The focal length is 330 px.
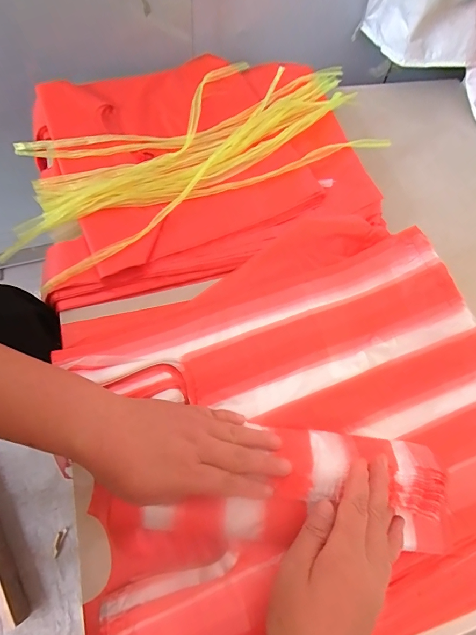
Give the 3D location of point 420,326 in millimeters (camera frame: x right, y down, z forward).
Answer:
(215, 10, 393)

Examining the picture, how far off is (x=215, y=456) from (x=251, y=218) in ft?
1.091

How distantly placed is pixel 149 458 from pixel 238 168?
16.76 inches

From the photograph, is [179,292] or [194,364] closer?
[194,364]

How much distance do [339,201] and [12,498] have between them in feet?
2.813

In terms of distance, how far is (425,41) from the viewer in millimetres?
591

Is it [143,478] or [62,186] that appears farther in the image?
[62,186]

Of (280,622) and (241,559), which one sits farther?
(241,559)

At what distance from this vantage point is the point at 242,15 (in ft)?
2.028

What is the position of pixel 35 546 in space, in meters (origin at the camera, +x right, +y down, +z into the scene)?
(-0.408, 0.463, 0.674)

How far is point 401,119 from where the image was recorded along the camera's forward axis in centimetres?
68.0

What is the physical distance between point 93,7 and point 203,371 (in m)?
0.517

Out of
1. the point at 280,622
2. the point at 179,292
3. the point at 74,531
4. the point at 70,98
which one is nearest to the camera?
the point at 280,622

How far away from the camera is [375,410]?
0.370 metres

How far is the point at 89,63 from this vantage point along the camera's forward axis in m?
0.579

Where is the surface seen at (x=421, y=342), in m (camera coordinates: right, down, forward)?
(0.212, 0.029, 0.386)

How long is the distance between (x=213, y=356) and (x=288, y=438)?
0.385ft

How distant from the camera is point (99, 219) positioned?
1.465 ft

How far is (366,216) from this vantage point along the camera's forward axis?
47.7 cm

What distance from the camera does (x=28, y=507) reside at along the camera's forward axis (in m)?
0.695

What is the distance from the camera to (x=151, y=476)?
10.54 inches

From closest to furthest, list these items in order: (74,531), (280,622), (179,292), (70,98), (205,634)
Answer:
(280,622) < (205,634) < (179,292) < (70,98) < (74,531)

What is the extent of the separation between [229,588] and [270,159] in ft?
1.759
